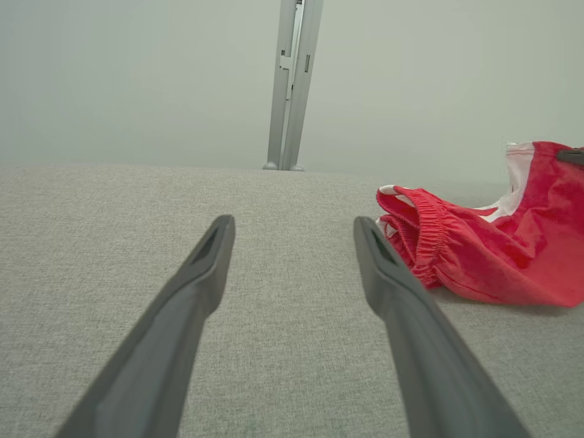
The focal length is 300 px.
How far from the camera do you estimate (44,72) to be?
563 millimetres

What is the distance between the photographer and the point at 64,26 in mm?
527

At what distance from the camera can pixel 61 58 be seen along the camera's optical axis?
21.88 inches

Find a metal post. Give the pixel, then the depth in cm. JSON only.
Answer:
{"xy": [291, 85], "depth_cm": 67.0}

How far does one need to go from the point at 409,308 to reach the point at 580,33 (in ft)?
3.482

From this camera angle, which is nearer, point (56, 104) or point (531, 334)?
point (531, 334)

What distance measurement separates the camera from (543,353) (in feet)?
0.757

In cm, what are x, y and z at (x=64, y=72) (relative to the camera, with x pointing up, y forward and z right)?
(30.1, 57.1, -46.6)

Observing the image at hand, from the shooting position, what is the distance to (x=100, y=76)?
1.929 ft

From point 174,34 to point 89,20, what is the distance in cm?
15.9

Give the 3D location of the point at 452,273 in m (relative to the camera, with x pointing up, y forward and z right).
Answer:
(-0.045, 0.247, 0.133)

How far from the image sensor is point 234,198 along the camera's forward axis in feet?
1.149

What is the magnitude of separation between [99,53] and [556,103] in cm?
115.8

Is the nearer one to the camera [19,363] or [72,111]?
[19,363]

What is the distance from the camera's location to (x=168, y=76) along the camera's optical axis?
0.614 meters

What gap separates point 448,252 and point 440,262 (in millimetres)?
10

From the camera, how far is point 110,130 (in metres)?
0.654

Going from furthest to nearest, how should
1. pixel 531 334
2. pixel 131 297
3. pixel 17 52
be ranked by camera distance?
1. pixel 17 52
2. pixel 531 334
3. pixel 131 297
